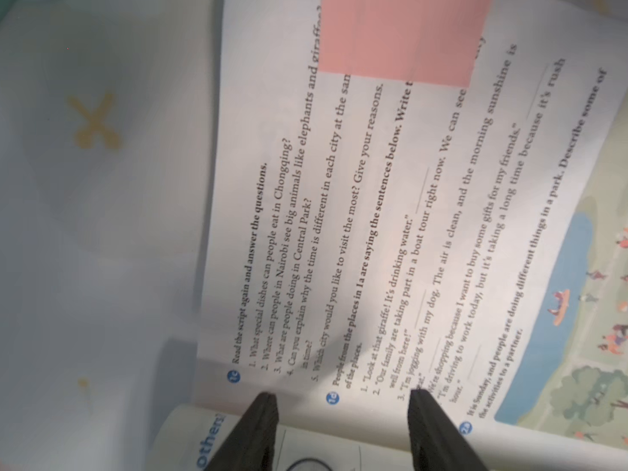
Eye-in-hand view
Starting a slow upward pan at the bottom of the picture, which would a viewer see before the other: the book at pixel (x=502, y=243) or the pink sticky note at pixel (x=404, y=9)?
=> the book
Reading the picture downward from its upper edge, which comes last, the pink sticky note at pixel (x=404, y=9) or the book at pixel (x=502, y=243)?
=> the book
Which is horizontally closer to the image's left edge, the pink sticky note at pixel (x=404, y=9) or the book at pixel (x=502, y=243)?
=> the pink sticky note
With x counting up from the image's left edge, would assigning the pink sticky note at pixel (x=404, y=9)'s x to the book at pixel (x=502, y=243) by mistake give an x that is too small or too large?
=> too small
